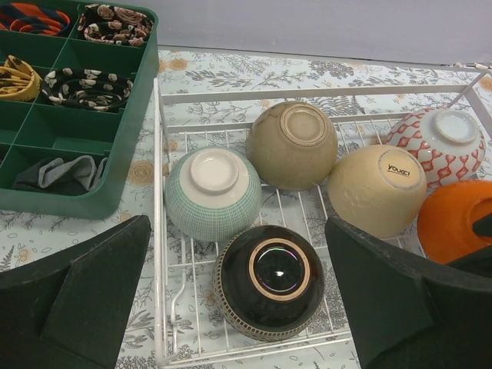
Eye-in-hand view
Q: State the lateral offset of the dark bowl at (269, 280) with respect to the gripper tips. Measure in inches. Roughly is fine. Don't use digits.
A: right: one inch
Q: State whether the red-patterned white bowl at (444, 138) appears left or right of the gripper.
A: right
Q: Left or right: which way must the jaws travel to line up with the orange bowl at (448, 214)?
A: right
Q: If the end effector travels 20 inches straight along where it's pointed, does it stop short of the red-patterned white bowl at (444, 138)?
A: no
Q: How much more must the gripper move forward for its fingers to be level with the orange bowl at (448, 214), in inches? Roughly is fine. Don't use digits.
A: four inches
